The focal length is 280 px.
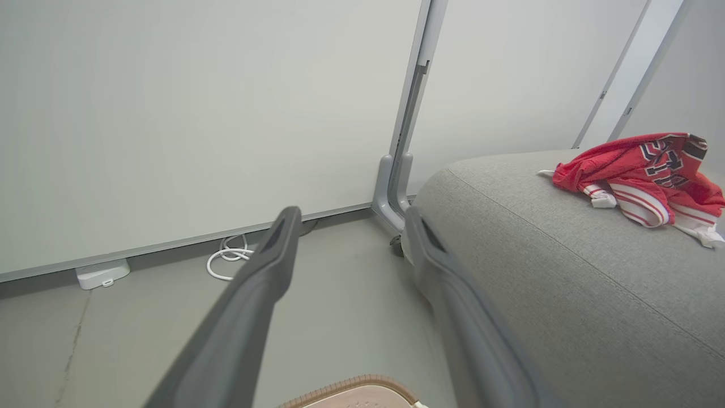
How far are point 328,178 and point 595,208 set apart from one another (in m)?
0.56

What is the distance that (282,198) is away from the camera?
0.71m

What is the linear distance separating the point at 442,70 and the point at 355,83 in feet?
0.87

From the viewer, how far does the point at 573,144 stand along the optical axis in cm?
139.0

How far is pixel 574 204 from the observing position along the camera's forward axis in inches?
16.43

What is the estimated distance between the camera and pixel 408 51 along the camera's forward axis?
0.67 meters

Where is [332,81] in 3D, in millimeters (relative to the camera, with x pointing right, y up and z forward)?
(-67, 254, 616)

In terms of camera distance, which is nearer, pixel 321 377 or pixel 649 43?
pixel 321 377

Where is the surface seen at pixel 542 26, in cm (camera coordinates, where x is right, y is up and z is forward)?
(56.4, 52.9, 84.3)

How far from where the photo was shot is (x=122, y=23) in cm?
40.0

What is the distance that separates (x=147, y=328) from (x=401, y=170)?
72.0cm

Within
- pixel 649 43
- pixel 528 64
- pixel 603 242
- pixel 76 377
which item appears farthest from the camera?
pixel 649 43

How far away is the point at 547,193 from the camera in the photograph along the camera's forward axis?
17.42 inches

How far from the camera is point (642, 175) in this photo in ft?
1.25

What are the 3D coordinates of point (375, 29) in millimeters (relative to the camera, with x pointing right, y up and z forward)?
(29, 366, 603)

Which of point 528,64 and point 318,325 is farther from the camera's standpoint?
point 528,64

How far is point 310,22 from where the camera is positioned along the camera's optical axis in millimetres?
532

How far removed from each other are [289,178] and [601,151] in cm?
61.5

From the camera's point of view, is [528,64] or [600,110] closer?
[528,64]

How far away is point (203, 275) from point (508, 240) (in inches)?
25.67

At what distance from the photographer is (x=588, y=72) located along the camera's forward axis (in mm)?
1106

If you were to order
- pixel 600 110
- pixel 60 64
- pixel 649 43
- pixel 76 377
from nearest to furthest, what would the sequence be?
pixel 60 64
pixel 76 377
pixel 649 43
pixel 600 110

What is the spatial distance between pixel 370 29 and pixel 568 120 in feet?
3.67
